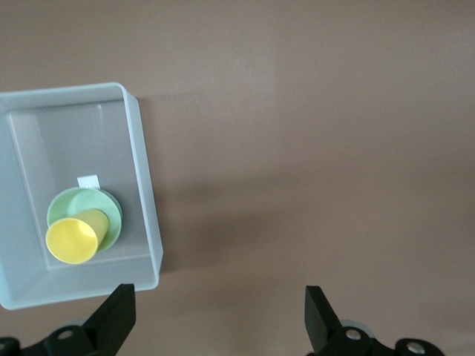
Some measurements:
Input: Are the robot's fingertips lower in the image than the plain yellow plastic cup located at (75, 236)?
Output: Yes.
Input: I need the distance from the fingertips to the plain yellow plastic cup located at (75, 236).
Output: About 0.393m.
